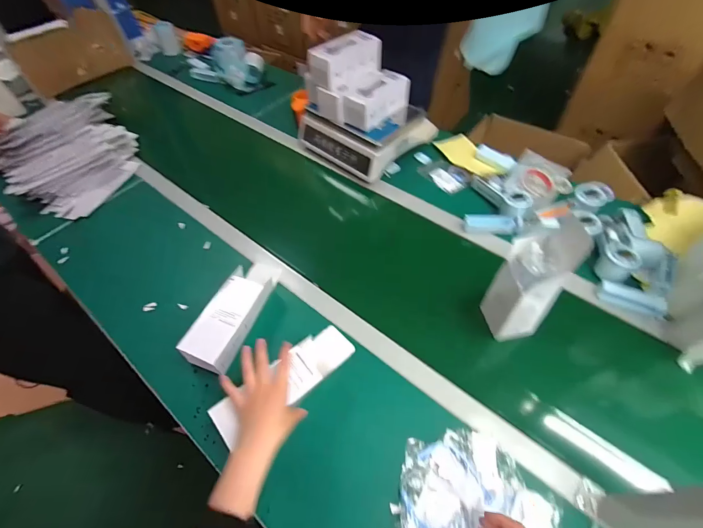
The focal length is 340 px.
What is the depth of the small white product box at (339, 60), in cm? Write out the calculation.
Opposite edges: (309, 73), (382, 42)
Actual size ≈ 19.3 cm
Size in the image = √((382 − 309)² + (73 − 42)²) = 79 px
Distance from the camera = focal length × actual size ÷ size in the image = 340 × 19.3 ÷ 79 = 83.1 cm
